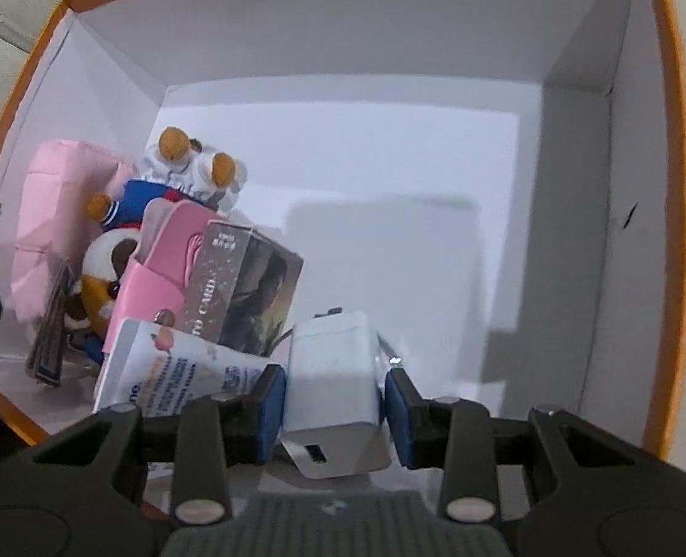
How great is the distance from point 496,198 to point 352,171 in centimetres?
7.4

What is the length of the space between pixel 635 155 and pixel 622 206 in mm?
24

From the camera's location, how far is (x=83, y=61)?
8.67 inches

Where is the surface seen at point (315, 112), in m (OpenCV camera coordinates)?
(-0.015, -0.092, 0.246)

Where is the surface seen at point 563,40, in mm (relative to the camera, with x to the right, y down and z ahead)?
(96, -103, 165)

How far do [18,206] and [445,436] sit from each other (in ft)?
0.777

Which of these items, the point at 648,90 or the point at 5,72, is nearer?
the point at 648,90

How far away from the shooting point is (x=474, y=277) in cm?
20.1

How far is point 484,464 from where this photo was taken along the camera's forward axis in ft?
0.226

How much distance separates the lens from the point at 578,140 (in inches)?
7.63

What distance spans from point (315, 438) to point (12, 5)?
15.67 inches

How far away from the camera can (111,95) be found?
0.247m

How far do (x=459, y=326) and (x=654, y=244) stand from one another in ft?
0.342

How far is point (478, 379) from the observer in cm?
19.1

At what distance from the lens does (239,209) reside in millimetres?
250

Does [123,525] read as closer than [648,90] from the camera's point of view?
Yes

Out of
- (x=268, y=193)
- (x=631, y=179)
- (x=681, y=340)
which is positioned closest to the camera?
(x=681, y=340)

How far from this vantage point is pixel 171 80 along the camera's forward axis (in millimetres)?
279

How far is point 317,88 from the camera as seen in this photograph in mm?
248

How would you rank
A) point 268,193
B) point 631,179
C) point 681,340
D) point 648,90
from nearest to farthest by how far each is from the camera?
1. point 681,340
2. point 648,90
3. point 631,179
4. point 268,193

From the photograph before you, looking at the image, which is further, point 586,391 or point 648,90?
point 586,391

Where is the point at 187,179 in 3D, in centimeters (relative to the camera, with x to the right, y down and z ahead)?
(-7.6, -4.8, 21.4)

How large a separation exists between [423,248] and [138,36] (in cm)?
20.3
